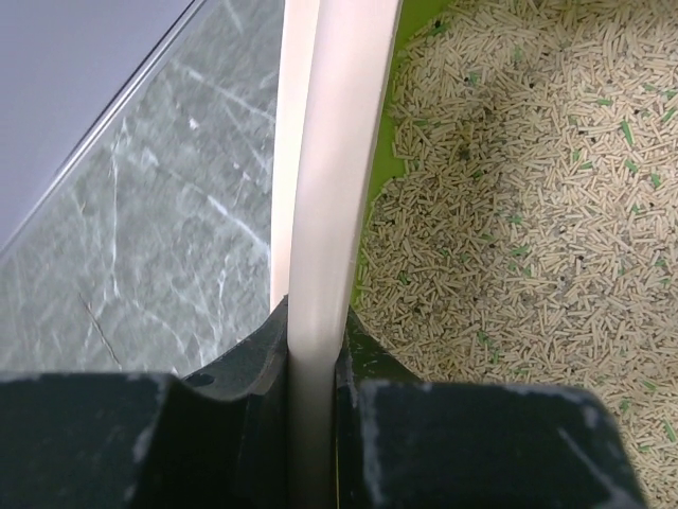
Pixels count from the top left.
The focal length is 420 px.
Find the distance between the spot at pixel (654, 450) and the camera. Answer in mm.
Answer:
Depth: 214 millimetres.
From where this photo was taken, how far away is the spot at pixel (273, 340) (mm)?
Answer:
It's about 100 millimetres away.
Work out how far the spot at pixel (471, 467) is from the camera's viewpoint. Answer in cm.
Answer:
The spot at pixel (471, 467) sits about 3.0 centimetres away.
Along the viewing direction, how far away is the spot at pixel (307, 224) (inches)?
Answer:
Looks like 3.7 inches.
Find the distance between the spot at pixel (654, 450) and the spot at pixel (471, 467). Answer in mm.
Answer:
Straight line: 256 millimetres.
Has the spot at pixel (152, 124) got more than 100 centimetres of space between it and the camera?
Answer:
no
